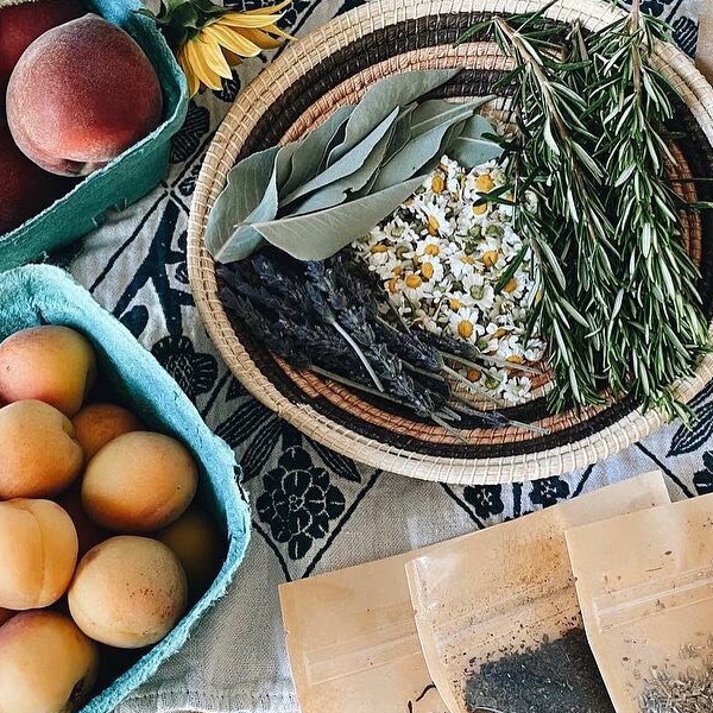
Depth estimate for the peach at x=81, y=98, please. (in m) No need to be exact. about 0.55 meters
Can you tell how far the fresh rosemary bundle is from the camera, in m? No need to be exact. about 0.61 meters
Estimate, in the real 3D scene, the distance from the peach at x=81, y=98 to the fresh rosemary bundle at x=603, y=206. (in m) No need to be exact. about 0.22 meters
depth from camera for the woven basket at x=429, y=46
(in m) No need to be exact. about 0.66 meters
